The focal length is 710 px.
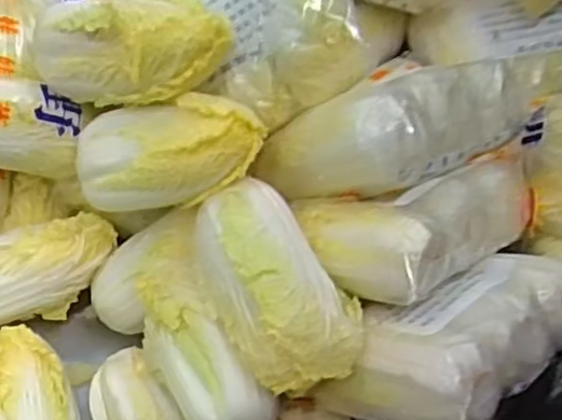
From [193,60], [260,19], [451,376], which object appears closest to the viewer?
[451,376]

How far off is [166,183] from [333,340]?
15.3 centimetres

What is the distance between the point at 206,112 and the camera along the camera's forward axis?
479mm

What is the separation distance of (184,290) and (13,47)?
225 millimetres

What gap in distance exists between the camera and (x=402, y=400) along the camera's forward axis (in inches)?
17.43

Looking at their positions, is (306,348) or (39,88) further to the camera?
(39,88)

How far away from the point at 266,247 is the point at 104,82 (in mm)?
163

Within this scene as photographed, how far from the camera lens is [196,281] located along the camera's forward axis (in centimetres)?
49.5

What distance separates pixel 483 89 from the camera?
0.56 metres

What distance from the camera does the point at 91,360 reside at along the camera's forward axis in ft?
1.85

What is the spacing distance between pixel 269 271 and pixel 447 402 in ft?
0.42

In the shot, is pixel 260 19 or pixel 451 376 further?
pixel 260 19

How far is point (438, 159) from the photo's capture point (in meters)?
0.52

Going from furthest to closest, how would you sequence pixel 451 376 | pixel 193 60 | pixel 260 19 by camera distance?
pixel 260 19
pixel 193 60
pixel 451 376

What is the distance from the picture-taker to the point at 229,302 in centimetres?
46.7

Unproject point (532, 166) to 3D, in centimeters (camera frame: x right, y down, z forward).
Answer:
(18.1, -2.8, 58.9)

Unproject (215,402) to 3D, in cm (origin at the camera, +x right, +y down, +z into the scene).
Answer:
(-4.2, 12.6, 45.7)

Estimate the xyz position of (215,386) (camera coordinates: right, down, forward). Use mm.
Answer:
(-43, 116, 461)

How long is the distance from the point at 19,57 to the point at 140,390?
26.5 cm

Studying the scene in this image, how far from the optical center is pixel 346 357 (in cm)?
45.0

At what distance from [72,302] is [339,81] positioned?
10.28 inches

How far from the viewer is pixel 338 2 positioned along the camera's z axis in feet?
1.73
